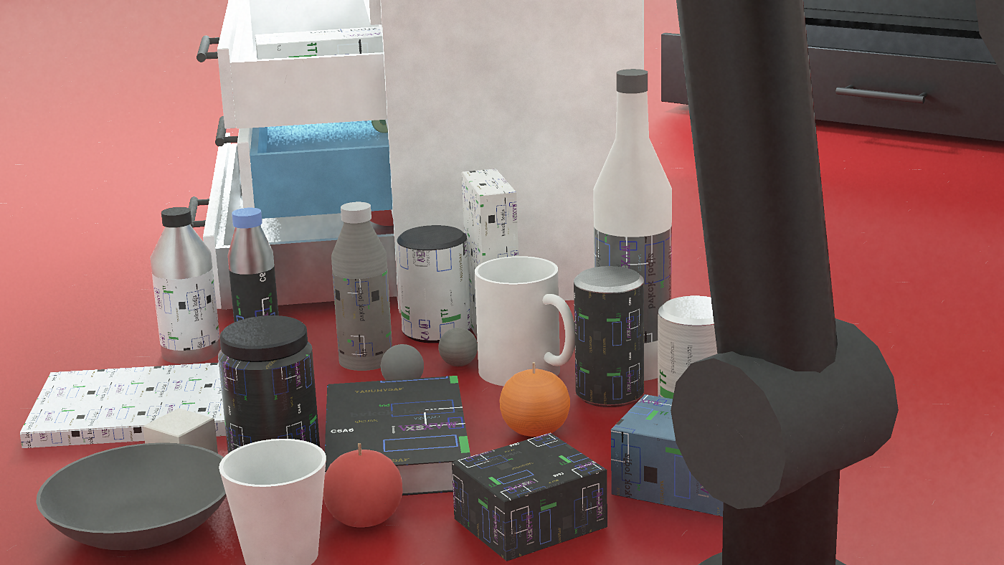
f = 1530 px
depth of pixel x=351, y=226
Roughly 1.52 m from the viewpoint.
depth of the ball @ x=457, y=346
Roughly 1.54 m from the viewpoint.
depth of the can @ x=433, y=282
Roughly 1.59 m from the viewpoint.
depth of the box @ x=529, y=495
Roughly 1.19 m from the viewpoint.
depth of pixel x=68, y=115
Roughly 2.67 m from the viewpoint.
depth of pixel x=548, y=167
Roughly 1.67 m from the viewpoint.
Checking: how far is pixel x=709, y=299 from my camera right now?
Looks like 1.37 m.
